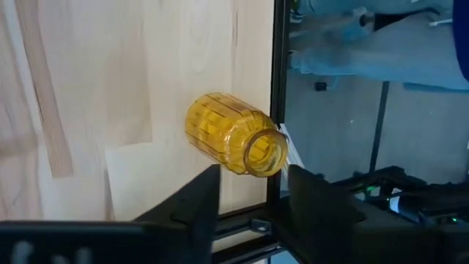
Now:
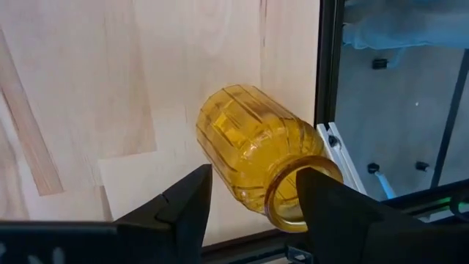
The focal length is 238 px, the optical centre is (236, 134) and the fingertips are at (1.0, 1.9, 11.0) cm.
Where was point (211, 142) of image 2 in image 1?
[203, 130]
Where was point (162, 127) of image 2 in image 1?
[158, 123]
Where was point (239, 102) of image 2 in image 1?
[221, 102]
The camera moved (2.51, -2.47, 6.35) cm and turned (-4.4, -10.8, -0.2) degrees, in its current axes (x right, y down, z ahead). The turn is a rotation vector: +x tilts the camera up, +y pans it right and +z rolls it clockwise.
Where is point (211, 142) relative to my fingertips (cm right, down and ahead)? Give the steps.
Match in image 1: (203, 130)
Lens distortion: small
With the camera's turn undone = (203, 130) rotated by (4.4, 10.8, 0.2) degrees = (248, 112)
Parallax in x = 248 − 211 = 37 px
Pixels from centre = 248 − 236 = 12 px
Depth = (focal length × move right − pixels from centre × move ahead) ÷ parallax = (238 × 2.51 − 12 × 6.35) ÷ 37 = (597.38 − 76.2) ÷ 37 = 521.18 ÷ 37 = 14.1 cm
Right of the camera = (x − centre x) × depth ÷ focal length = (211 − 236) × 14.1 ÷ 238 = -1.5 cm
Down from the camera = (y − centre y) × depth ÷ focal length = (142 − 134) × 14.1 ÷ 238 = 0.5 cm
From the fingertips = (right, down, depth) − fingertips = (-1.5, 0.5, 14.1) − (1.0, 1.9, 11.0) = (-2.5, -1.4, 3.1) cm
Is that point where the fingertips would close? no
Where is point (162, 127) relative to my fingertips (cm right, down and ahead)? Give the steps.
Match in image 1: (158, 123)
Lens distortion: small
With the camera's turn undone = (158, 123) rotated by (4.4, 10.8, 0.2) degrees = (205, 105)
Parallax in x = 205 − 162 = 43 px
Pixels from centre = 205 − 236 = -31 px
Depth = (focal length × move right − pixels from centre × move ahead) ÷ parallax = (238 × 2.51 − (-31) × 6.35) ÷ 43 = (597.38 − (-196.85)) ÷ 43 = 794.23 ÷ 43 = 18.5 cm
Right of the camera = (x − centre x) × depth ÷ focal length = (162 − 236) × 18.5 ÷ 238 = -5.8 cm
Down from the camera = (y − centre y) × depth ÷ focal length = (127 − 134) × 18.5 ÷ 238 = -0.5 cm
From the fingertips = (right, down, depth) − fingertips = (-5.8, -0.5, 18.5) − (1.0, 1.9, 11.0) = (-6.8, -2.4, 7.5) cm
Is that point where the fingertips would close? no
